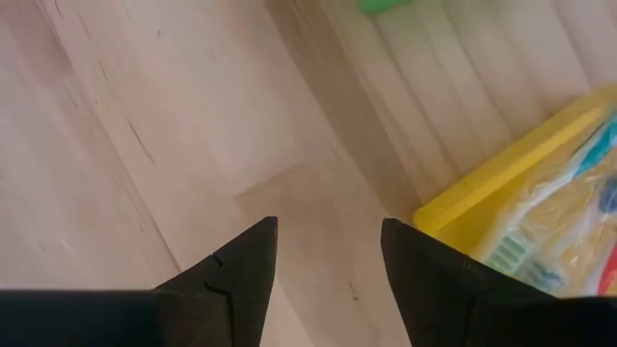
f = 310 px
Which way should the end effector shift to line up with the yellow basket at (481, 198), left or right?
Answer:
right
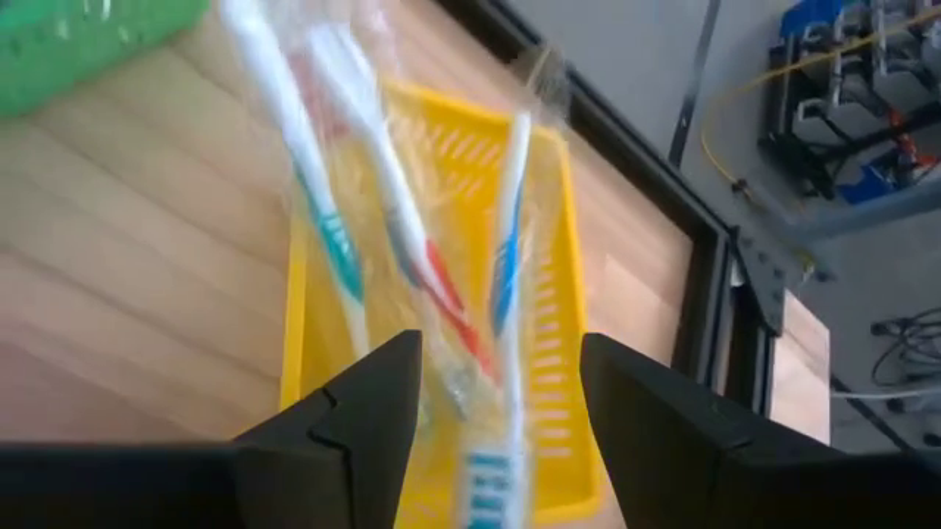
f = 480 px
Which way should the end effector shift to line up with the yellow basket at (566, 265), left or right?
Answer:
right
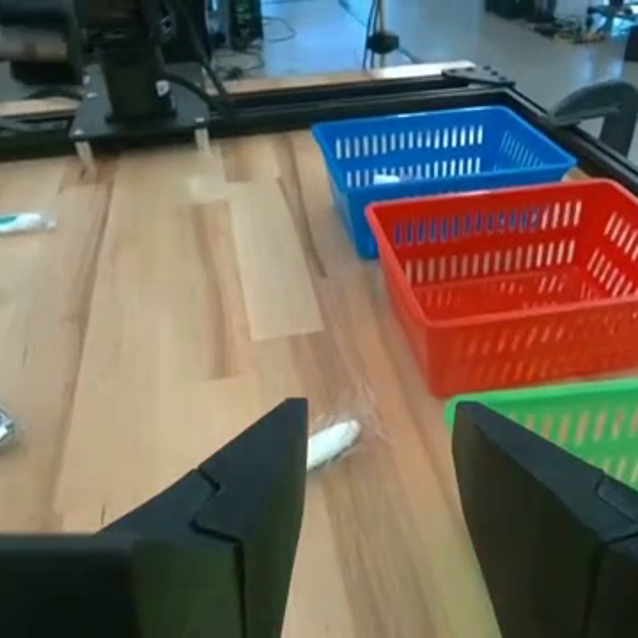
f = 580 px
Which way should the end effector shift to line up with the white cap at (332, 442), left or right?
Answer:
left
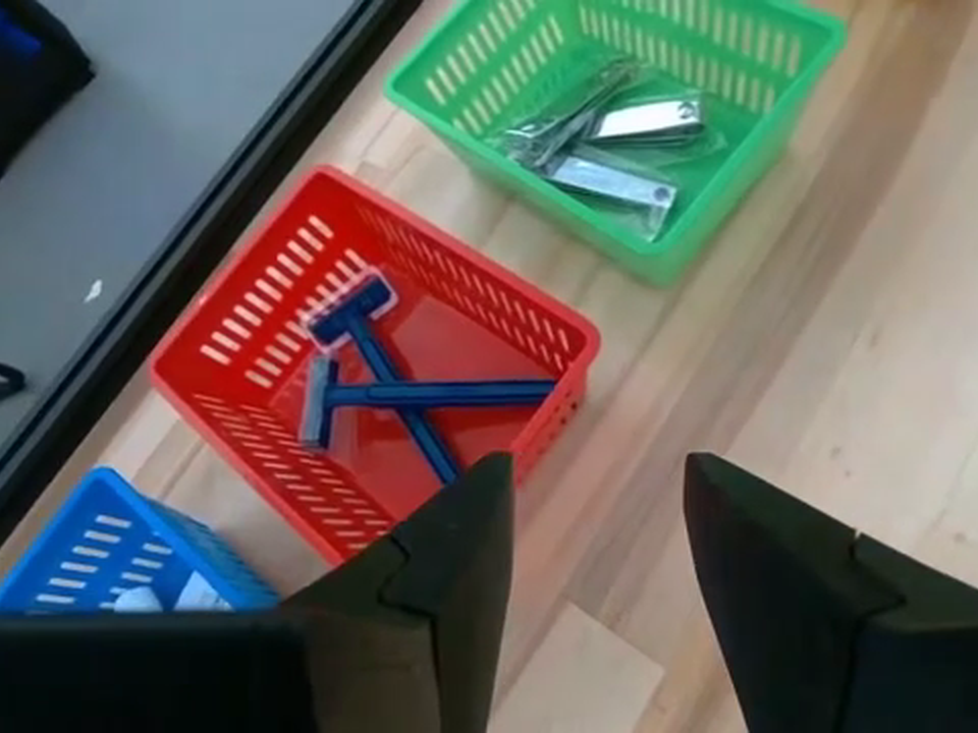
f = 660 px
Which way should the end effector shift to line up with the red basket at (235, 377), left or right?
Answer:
left
